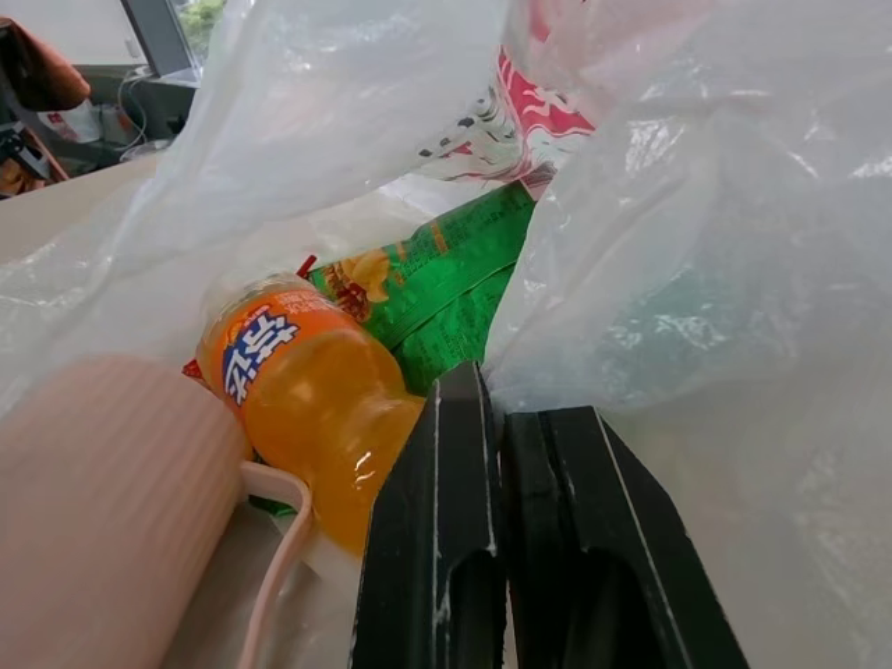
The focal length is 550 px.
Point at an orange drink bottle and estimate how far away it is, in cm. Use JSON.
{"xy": [314, 404], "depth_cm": 15.8}
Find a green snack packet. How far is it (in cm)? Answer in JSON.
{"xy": [446, 286], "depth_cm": 18.3}
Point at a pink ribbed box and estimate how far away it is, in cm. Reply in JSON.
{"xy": [113, 503], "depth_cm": 14.6}
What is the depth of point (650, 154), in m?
0.080
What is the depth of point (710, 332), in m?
0.078
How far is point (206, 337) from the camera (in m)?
0.202
